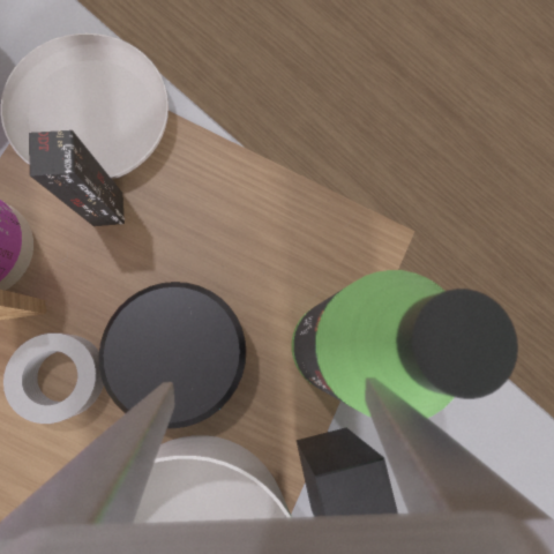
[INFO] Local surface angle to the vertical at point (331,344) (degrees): 26 degrees
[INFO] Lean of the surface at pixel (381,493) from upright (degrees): 90 degrees
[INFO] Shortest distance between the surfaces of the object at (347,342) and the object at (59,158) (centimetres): 13.5 centimeters
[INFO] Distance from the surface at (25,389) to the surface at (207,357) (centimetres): 11.1 centimeters
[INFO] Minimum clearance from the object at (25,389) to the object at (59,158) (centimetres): 7.3 centimeters
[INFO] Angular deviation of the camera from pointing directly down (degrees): 10 degrees
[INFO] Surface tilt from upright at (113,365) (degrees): 90 degrees
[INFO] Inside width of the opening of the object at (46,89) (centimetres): 10.6 centimeters
